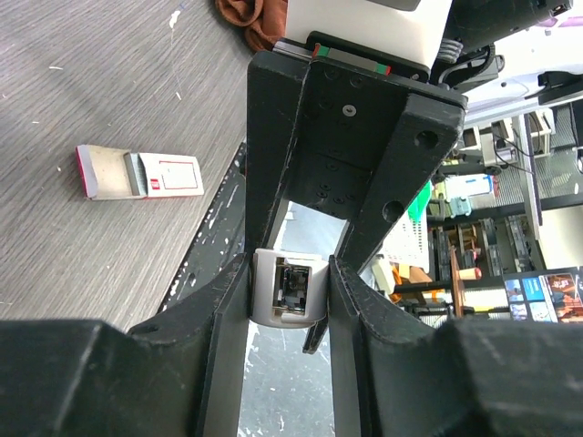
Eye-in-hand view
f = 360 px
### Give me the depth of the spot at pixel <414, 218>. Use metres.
around 0.965 m

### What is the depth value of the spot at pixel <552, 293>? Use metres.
around 2.596 m

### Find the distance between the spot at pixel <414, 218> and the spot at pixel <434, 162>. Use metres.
around 0.880 m

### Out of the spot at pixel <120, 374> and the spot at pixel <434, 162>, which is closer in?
the spot at pixel <120, 374>

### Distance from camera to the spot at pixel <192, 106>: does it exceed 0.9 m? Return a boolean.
false

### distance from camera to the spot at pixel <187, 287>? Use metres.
around 0.334 m

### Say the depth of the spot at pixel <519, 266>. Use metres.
around 3.550 m

